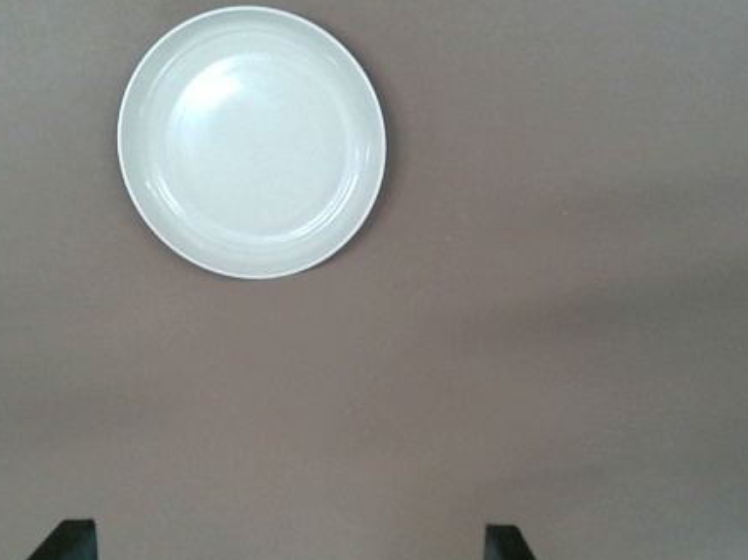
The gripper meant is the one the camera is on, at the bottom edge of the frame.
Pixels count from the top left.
[INFO] planar end effector move to the beige plate at pixel x=251, y=142: Left by 2 inches / up by 5 inches.
[INFO] depth reading for the beige plate at pixel x=251, y=142: 20 inches.
